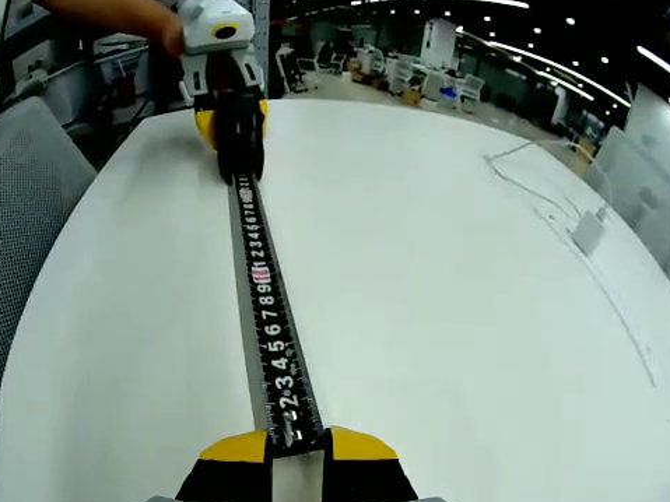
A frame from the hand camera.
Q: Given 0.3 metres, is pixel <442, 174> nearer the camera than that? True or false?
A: false
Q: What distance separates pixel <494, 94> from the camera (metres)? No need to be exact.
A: 4.05 metres
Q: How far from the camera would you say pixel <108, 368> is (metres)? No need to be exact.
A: 0.12 metres
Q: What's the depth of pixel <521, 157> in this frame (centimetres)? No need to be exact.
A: 56 centimetres
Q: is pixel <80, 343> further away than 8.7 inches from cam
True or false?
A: false
